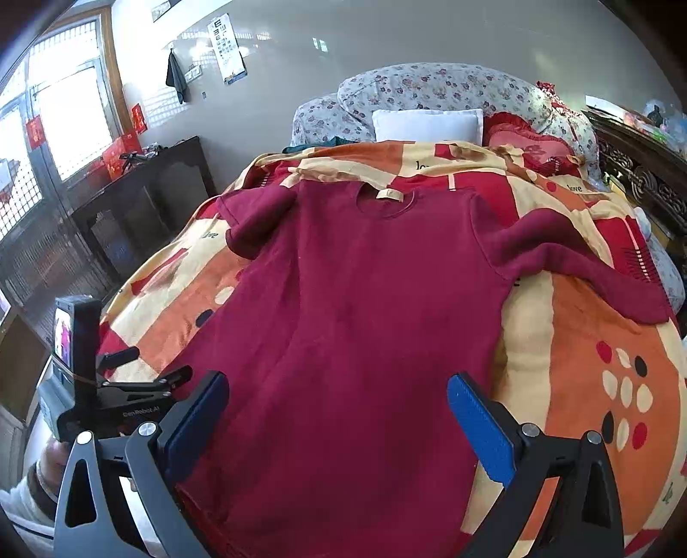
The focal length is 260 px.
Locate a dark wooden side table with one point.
(142, 198)
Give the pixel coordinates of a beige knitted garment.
I can't spot any beige knitted garment.
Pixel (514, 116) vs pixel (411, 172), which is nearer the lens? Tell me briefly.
Looks like pixel (411, 172).
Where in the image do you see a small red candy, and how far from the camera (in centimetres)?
I can't spot any small red candy.
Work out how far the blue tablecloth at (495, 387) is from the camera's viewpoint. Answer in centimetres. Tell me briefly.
I can't spot any blue tablecloth.
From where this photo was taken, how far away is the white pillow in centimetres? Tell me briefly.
72.9 cm from the camera.
